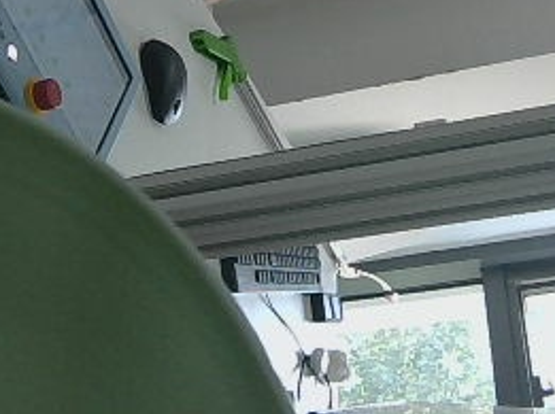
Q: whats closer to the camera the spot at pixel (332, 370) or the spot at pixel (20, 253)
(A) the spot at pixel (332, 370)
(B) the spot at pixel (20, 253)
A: (B) the spot at pixel (20, 253)
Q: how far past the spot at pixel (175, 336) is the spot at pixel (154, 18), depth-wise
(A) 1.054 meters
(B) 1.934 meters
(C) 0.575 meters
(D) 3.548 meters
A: (A) 1.054 meters
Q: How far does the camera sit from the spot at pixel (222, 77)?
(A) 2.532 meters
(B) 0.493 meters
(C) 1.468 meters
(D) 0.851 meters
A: (C) 1.468 meters
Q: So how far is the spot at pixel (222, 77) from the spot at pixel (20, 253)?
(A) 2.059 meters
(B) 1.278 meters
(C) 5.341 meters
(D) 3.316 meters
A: (B) 1.278 meters
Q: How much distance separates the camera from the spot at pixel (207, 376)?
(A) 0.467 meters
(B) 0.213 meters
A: (B) 0.213 meters
